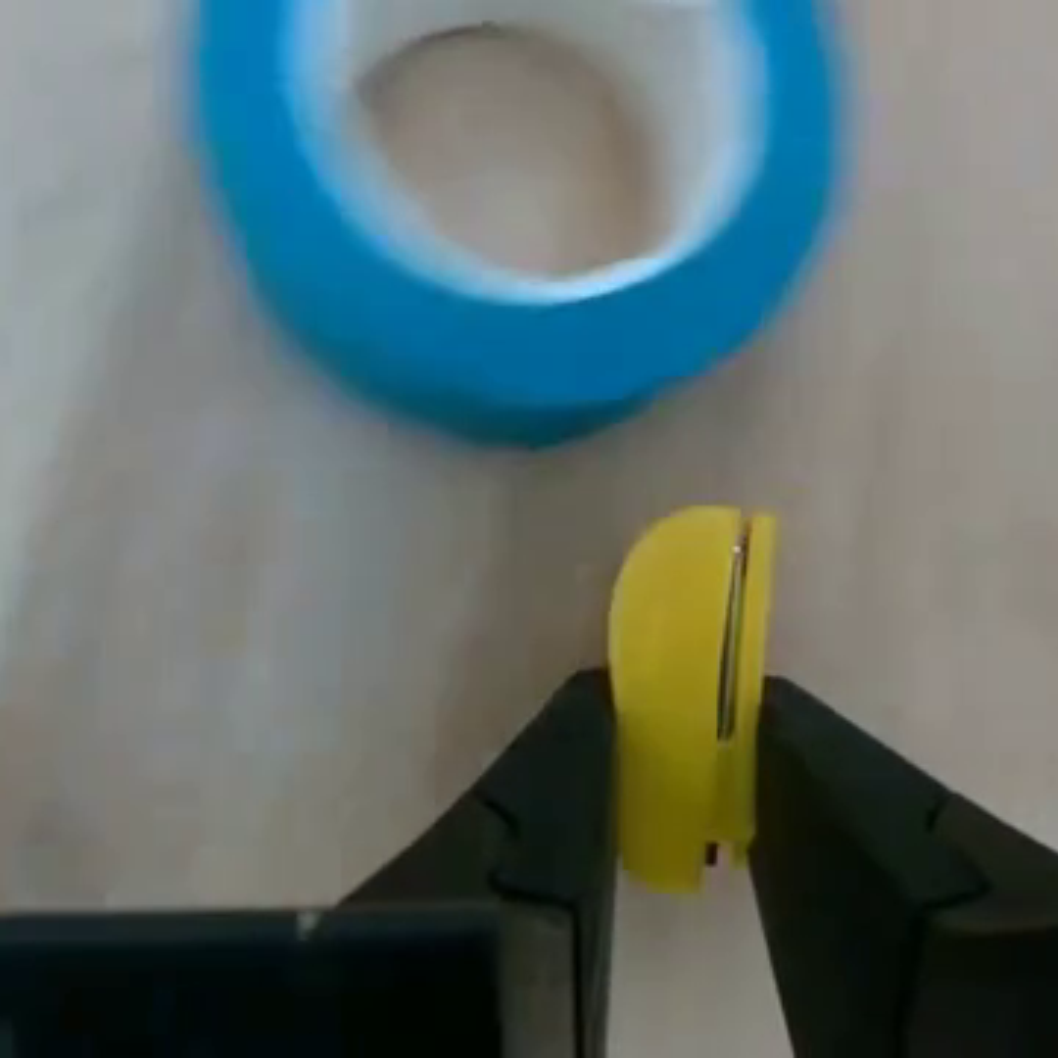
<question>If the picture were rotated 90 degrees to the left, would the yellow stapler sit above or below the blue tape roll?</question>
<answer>above</answer>
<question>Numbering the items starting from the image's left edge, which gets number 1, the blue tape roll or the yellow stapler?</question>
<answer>the blue tape roll</answer>
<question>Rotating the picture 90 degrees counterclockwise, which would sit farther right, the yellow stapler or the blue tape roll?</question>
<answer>the yellow stapler</answer>
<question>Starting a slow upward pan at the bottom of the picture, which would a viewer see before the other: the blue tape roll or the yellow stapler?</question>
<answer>the yellow stapler</answer>
